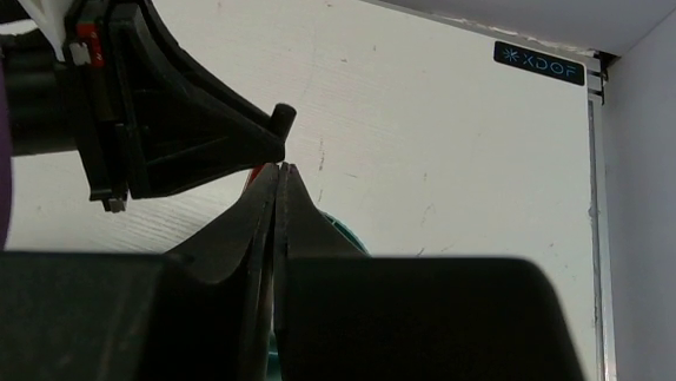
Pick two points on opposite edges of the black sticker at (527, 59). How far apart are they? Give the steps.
Real span ≈ 10.9 cm
Opposite edges: (495, 51), (584, 75)
Span in pixels = √((584 - 495)² + (75 - 51)²) = 92 px
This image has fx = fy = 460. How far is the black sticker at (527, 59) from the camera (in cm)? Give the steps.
Depth = focal length × real span / span in pixels = 460 × 10.9 / 92 = 54.5 cm
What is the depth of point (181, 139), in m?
0.239
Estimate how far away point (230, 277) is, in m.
0.049
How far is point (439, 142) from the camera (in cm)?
48.9
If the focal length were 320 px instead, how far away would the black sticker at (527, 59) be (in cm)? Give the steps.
Depth = focal length × real span / span in pixels = 320 × 10.9 / 92 = 37.9 cm
